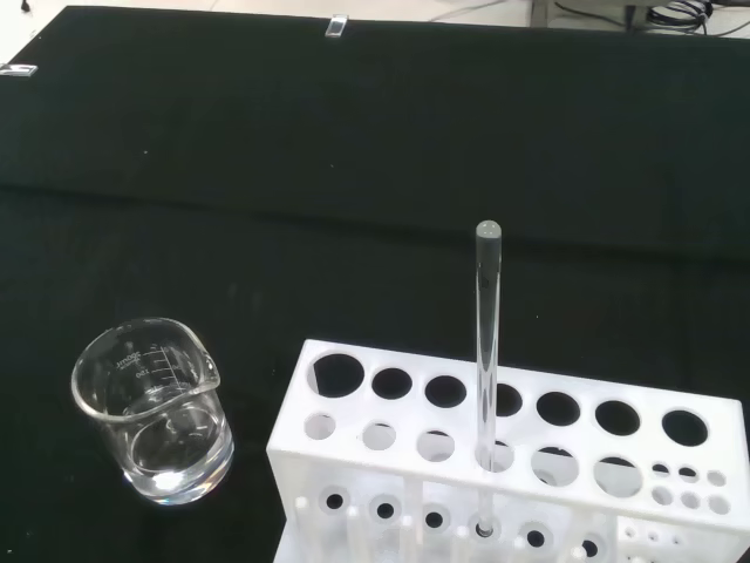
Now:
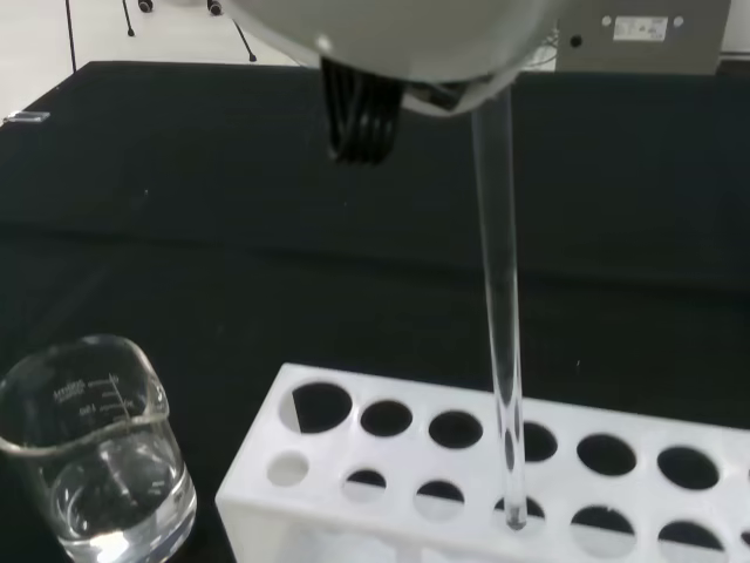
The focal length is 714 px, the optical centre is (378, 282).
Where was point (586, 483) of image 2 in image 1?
[543, 431]
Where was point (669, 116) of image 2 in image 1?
[621, 77]
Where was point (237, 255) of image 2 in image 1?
[238, 218]
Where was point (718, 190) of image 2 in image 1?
[660, 154]
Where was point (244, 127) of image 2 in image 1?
[229, 83]
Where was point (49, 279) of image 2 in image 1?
[70, 243]
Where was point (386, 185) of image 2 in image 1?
[368, 148]
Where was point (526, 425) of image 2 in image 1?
[499, 386]
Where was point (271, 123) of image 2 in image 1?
[255, 79]
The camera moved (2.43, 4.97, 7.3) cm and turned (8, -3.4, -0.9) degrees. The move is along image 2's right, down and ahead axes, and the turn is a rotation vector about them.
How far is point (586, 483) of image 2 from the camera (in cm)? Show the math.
Same point in image 1: (543, 431)
Lens distortion: small
Without the rotation = (543, 431) rotated by (-8, 3.4, 0.9) degrees = (593, 545)
Shift in y = 545 - 483 = 62 px
Pixels from centre = 545 - 282 = 263 px
Depth = (focal length * move down - pixels from centre * move ahead) / shift = (714 * 4.97 - 263 * 7.3) / 62 = (3548.58 - 1919.9) / 62 = 1628.68 / 62 = 26.3 cm
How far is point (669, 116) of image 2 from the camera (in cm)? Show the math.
Same point in image 1: (621, 77)
Lens distortion: small
Without the rotation = (621, 77) rotated by (-8, 3.4, 0.9) degrees = (664, 182)
Shift in y = 182 - 116 = 66 px
Pixels from centre = 182 - 282 = -100 px
Depth = (focal length * move down - pixels from centre * move ahead) / shift = (714 * 4.97 - (-100) * 7.3) / 66 = (3548.58 - (-730)) / 66 = 4278.58 / 66 = 64.8 cm
